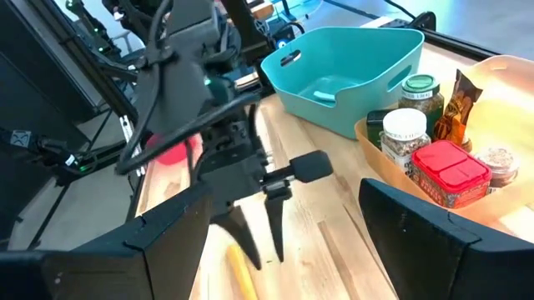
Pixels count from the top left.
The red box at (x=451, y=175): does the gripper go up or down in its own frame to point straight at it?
down

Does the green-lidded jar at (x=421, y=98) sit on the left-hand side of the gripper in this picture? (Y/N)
N

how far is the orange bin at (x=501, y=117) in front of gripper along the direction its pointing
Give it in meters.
0.292 m

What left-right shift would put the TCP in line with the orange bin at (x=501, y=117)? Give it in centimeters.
right by 33.7 cm

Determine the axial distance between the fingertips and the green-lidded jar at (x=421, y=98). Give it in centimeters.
25.0 cm

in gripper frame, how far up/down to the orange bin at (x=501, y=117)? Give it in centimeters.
down by 4.1 cm

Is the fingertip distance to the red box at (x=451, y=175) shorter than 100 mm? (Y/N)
N

